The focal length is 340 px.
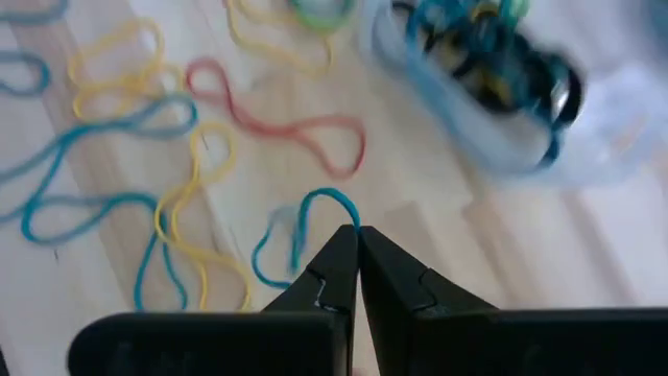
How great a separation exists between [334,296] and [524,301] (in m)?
0.24

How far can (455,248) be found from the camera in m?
0.25

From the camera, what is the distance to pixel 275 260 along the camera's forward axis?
0.23m

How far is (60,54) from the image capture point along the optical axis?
0.23 metres

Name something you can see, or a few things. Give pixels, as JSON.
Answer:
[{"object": "blue band", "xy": [297, 239]}]

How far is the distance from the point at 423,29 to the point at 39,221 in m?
0.28

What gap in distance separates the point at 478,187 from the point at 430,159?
0.04 meters

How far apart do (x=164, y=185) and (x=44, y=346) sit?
11.5 cm

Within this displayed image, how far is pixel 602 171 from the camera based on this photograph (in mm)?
278

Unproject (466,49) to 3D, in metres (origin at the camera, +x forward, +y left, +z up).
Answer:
(0.244, -0.096, 0.098)

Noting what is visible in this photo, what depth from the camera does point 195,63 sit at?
24.4 cm

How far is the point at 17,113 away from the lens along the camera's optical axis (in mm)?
220

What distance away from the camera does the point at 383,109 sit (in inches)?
10.20

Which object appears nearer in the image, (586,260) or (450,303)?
(450,303)

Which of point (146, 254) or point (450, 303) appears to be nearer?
point (450, 303)

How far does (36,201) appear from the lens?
21.3 cm

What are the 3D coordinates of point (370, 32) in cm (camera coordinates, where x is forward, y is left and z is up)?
(26.8, -3.0, 12.0)

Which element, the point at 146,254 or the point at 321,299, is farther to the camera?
the point at 146,254
